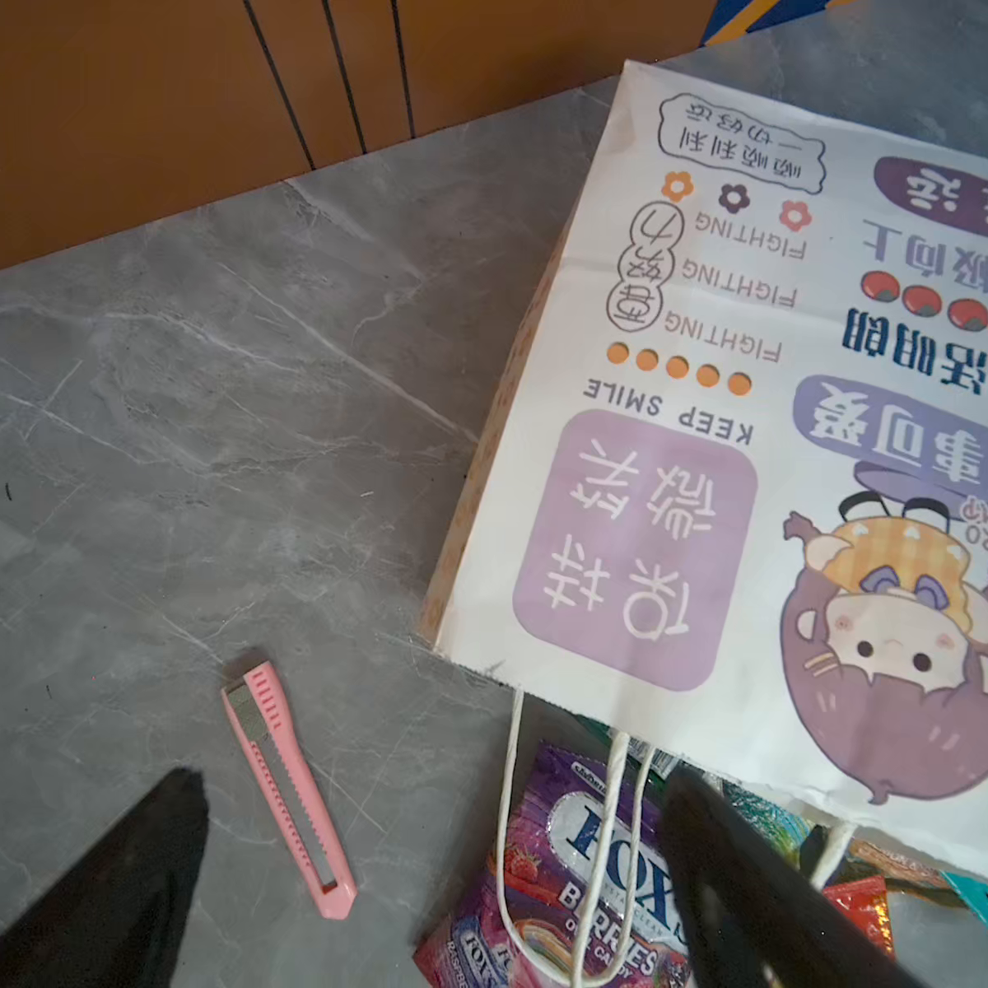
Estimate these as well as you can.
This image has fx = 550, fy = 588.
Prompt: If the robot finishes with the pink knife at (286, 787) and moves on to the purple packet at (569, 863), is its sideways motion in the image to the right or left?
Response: Right.

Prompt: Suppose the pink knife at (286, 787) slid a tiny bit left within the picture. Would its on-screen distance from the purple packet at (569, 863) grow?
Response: Yes.

